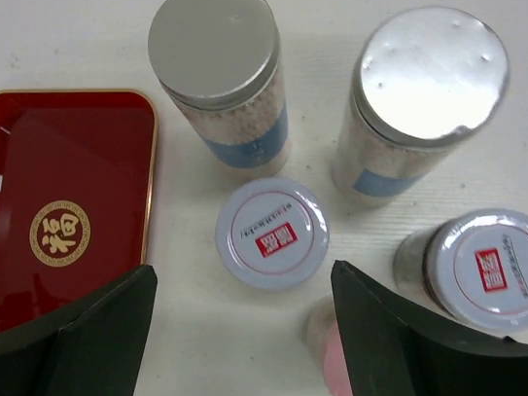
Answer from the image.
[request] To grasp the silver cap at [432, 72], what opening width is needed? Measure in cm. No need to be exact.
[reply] 6
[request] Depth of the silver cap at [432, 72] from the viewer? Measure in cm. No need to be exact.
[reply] 15
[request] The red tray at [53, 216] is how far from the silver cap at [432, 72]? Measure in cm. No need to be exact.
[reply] 30
